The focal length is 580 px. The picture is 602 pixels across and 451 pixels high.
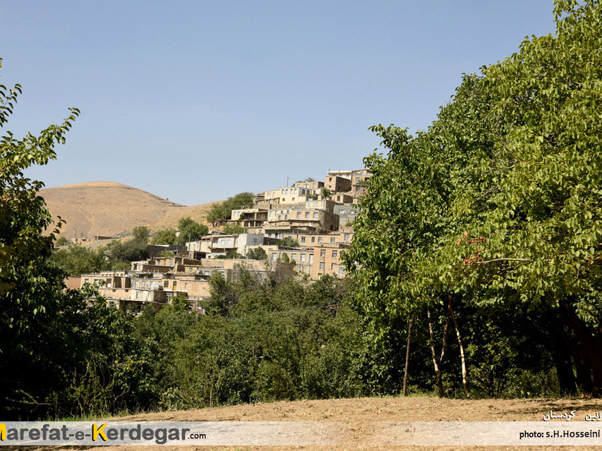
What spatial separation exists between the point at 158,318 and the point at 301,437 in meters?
55.9

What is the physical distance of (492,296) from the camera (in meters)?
13.9

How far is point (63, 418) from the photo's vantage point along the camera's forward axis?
13.1 m

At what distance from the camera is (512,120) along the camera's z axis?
13.7 metres

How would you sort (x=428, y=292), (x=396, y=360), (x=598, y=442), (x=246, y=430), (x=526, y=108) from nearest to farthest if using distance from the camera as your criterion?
(x=598, y=442), (x=246, y=430), (x=526, y=108), (x=428, y=292), (x=396, y=360)

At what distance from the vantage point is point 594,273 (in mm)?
9098

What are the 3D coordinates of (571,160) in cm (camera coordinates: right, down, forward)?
(404, -97, 873)

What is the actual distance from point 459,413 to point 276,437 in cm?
430

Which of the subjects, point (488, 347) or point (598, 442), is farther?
point (488, 347)

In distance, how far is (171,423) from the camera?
10845 millimetres

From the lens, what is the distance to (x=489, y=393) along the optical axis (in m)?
23.0

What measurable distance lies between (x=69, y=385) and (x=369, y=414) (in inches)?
365

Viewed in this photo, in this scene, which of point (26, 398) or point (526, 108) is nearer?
point (526, 108)

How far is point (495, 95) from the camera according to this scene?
1430 cm

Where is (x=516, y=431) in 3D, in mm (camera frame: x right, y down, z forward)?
(3462, 3321, 9388)

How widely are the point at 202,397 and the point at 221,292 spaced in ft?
170

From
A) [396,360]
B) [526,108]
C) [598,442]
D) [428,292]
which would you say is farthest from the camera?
[396,360]

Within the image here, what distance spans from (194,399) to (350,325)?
14.8m

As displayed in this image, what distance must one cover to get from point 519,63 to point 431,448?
758 cm

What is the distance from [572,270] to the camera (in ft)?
27.9

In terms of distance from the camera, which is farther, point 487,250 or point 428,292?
point 428,292

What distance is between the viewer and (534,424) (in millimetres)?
9867

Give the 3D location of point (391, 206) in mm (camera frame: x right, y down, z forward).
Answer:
(2533, -523, 16344)
